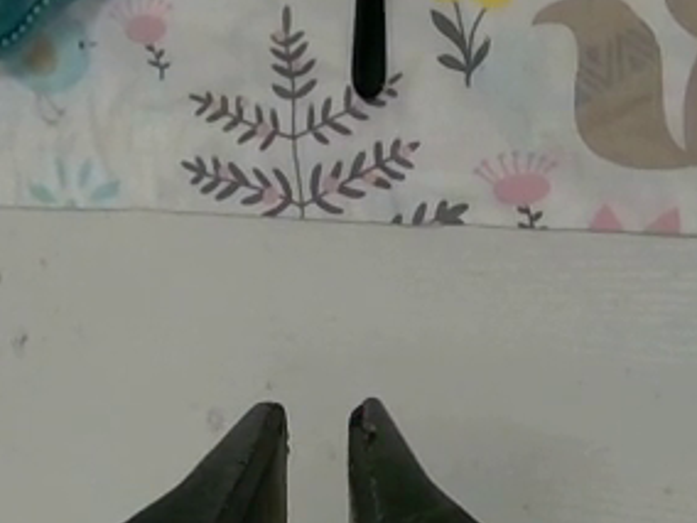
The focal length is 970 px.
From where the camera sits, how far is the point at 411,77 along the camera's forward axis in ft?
1.023

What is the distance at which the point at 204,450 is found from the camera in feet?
1.182

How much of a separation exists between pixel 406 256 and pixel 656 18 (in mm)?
106

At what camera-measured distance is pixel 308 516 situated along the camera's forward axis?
0.348 metres

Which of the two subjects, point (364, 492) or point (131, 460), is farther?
point (131, 460)

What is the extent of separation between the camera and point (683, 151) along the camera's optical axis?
11.24 inches

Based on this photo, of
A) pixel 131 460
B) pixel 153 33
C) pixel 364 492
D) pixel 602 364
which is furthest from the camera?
pixel 131 460

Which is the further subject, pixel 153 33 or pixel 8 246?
pixel 8 246

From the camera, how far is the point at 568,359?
0.307 m

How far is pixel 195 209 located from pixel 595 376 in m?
0.149

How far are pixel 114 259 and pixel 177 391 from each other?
55 mm

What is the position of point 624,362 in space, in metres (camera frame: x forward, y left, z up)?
(0.300, -0.086, -0.031)

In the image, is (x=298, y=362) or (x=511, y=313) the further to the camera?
(x=298, y=362)

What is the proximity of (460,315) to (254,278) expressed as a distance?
7.5 centimetres

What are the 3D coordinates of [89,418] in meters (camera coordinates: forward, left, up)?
(0.377, 0.101, -0.062)

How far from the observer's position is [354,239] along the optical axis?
0.327m

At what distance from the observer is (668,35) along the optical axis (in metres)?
0.282

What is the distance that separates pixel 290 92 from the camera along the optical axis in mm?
327

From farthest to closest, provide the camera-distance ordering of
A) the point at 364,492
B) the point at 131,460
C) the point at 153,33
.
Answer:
the point at 131,460 → the point at 153,33 → the point at 364,492

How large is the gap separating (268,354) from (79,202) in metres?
0.092

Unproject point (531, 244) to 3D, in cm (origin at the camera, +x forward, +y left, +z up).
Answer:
(30.6, -5.8, 0.5)

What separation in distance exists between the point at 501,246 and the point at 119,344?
152 millimetres

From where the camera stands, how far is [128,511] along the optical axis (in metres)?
0.376
